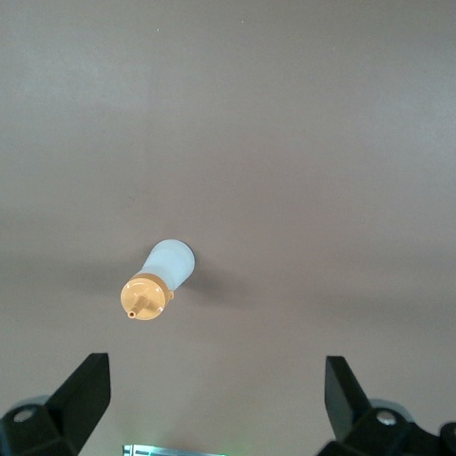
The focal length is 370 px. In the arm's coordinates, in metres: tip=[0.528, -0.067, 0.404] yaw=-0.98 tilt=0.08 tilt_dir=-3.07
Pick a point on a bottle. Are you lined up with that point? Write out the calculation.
Bottle: pixel (159, 280)
Going straight down, the gripper lands at: (245, 218)
Error right in the picture ≈ -0.100 m
Error up in the picture ≈ -0.050 m
Picture right, in the arm's axes = (cos(yaw), sin(yaw)) = (cos(-0.98), sin(-0.98)) = (0.557, -0.830)
Picture up, in the arm's axes = (-sin(yaw), cos(yaw)) = (0.830, 0.557)
Move = error right × picture right + error up × picture up = -0.100 × (0.557, -0.830) + (-0.050) × (0.830, 0.557) = (-0.097, 0.055) m
Target = tip + move = (0.528, -0.067) + (-0.097, 0.055) = (0.431, -0.012) m
Distance to move = √((-0.097)² + 0.055²) = 0.112 m
Lined up (within 0.02 m)? 0.112 ≥ 0.02, so no
